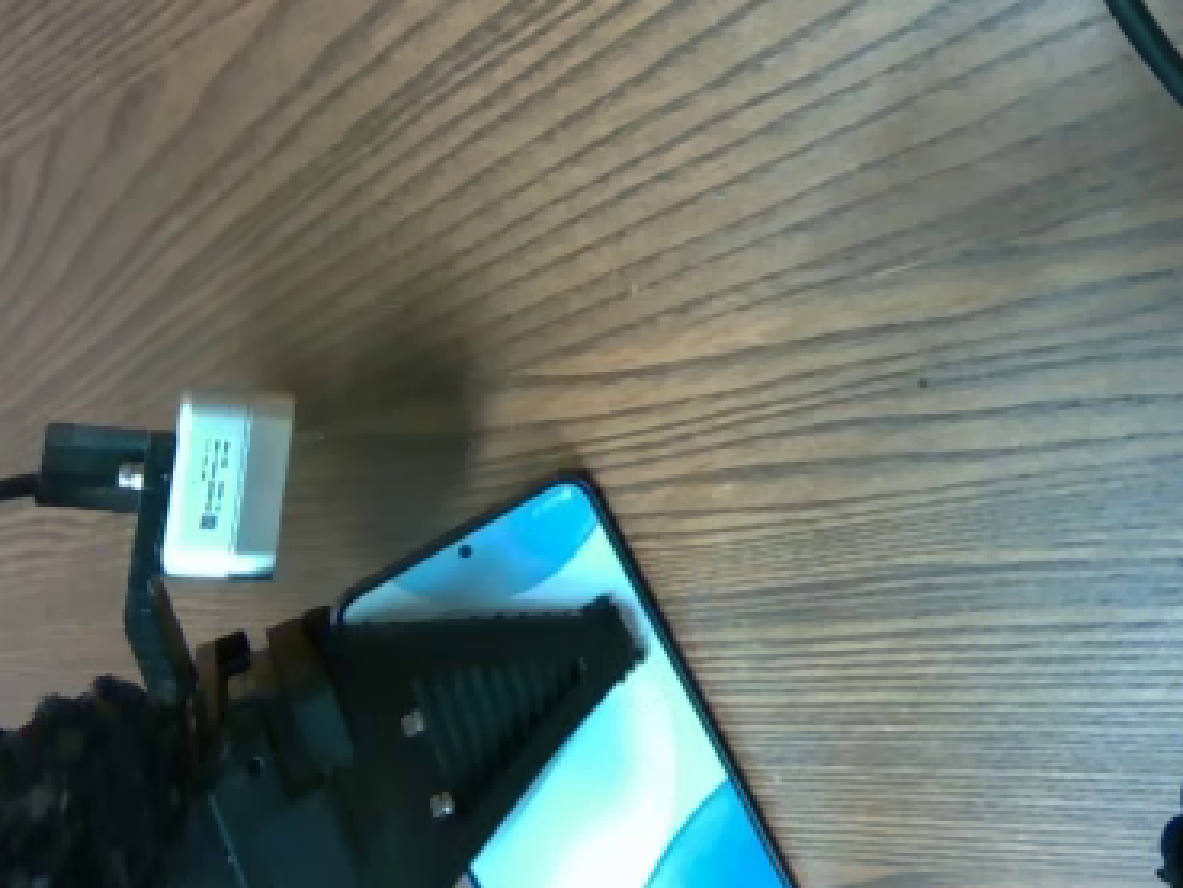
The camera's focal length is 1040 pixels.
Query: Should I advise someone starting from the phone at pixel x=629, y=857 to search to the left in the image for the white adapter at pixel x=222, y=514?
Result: yes
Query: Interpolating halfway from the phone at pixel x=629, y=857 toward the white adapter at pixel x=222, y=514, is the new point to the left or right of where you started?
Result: left
